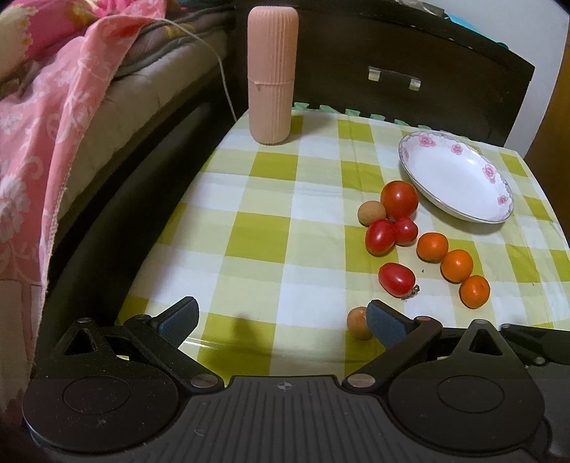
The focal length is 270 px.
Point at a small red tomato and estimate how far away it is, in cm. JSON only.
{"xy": [381, 237], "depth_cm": 23.6}
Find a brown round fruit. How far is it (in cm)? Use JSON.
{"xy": [357, 325], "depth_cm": 18.9}
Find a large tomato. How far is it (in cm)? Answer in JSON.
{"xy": [398, 196], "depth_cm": 25.5}
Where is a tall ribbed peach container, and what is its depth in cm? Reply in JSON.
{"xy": [271, 26], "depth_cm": 21.9}
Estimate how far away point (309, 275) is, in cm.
23.4
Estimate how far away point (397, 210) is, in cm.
25.9
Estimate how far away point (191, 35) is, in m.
0.263
